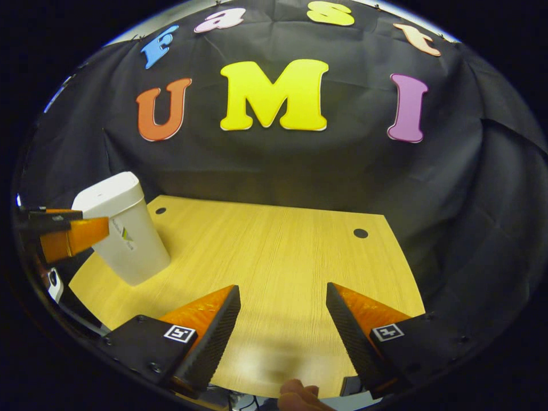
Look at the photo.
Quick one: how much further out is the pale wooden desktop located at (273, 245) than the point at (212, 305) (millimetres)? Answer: About 448 mm.
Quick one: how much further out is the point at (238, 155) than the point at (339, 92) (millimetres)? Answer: About 196 mm.
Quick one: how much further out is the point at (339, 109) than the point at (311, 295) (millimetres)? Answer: About 82 mm.
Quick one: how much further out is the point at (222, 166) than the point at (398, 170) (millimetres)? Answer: About 137 mm.
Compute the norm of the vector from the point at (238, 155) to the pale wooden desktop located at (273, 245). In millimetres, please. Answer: About 382 mm.
